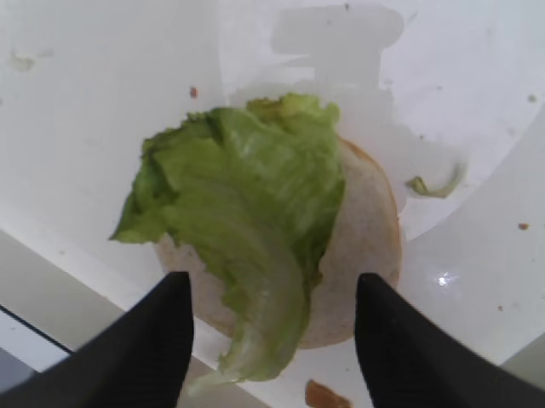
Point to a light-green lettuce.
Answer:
(247,195)

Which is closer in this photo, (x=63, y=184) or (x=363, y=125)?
(x=363, y=125)

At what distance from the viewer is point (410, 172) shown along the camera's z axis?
14.3 cm

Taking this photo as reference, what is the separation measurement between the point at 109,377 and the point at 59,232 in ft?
0.403

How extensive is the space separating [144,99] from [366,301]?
10.1 cm

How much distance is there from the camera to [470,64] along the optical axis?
0.420 feet

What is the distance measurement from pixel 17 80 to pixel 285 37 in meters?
0.099

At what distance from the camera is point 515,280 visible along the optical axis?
5.98 inches

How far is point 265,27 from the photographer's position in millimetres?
133

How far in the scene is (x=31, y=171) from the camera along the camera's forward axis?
6.49 inches

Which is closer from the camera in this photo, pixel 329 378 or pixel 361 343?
pixel 361 343

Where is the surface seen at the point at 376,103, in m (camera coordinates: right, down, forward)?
(0.033, -0.029, 0.136)

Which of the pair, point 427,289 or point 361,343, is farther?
point 427,289

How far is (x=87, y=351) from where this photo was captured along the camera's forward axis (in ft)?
0.256

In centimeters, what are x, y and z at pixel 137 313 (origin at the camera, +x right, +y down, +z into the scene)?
(-3.0, 2.7, 9.2)

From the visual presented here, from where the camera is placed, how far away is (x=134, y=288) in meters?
0.179

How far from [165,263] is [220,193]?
6.1cm

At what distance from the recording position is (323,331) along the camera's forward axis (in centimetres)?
15.8
